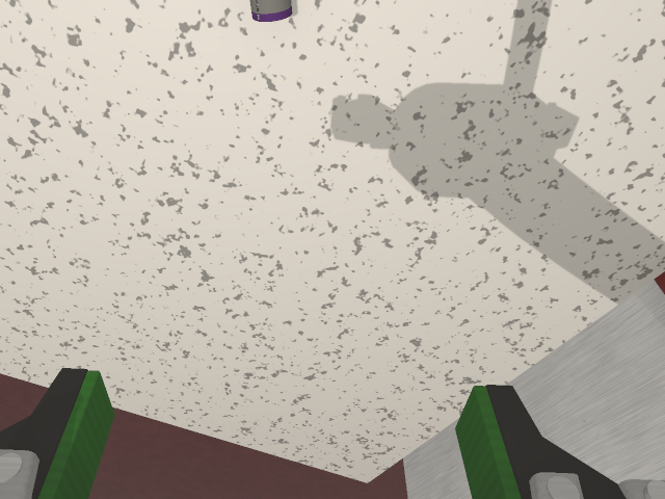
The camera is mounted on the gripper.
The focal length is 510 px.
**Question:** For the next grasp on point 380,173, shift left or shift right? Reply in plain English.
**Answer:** Right, I think.

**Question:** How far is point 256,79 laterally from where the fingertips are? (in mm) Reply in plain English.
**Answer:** Approximately 30 millimeters to the left.

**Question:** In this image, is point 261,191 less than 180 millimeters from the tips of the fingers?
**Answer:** No

